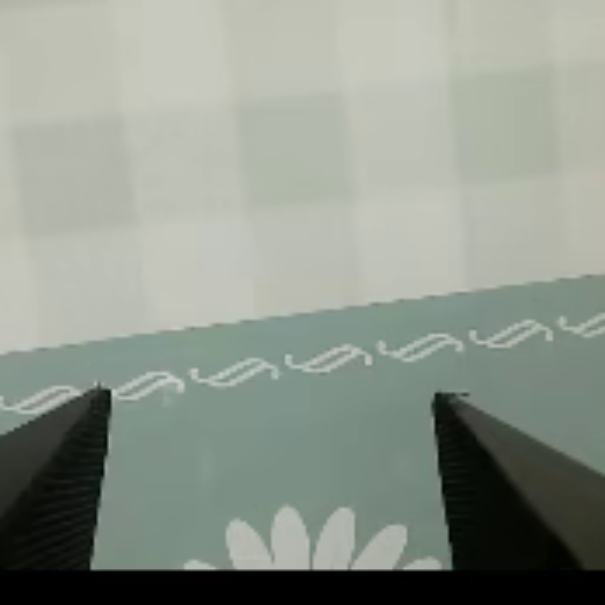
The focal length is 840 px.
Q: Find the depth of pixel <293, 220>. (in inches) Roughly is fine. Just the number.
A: 12
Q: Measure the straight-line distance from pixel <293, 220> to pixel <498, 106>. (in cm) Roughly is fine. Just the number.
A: 9
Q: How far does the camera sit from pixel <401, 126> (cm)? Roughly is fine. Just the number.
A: 31
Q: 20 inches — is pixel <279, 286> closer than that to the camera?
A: Yes.
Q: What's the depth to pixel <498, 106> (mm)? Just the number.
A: 310
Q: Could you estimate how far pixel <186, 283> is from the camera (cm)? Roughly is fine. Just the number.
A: 30
